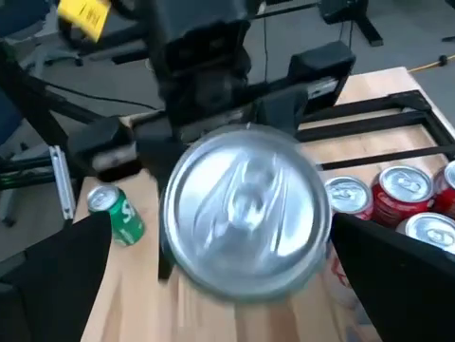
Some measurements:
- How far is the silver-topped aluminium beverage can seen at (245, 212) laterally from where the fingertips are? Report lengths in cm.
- 0.4cm right
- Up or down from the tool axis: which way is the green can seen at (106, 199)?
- down
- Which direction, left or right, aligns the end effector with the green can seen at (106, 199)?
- left
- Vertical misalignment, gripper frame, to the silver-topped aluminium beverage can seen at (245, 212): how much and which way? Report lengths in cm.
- 0.9cm up
